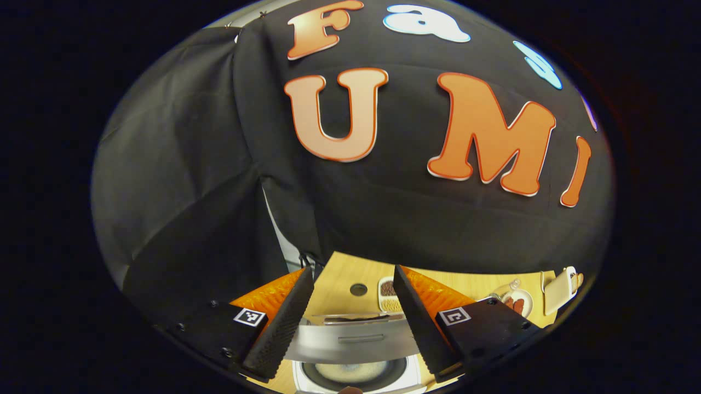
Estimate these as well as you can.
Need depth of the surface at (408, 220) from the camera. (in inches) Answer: That's 19.1 in.
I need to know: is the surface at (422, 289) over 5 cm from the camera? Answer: Yes
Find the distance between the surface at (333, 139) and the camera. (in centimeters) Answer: It's 47.2 cm away.
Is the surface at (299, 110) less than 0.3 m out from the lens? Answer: No
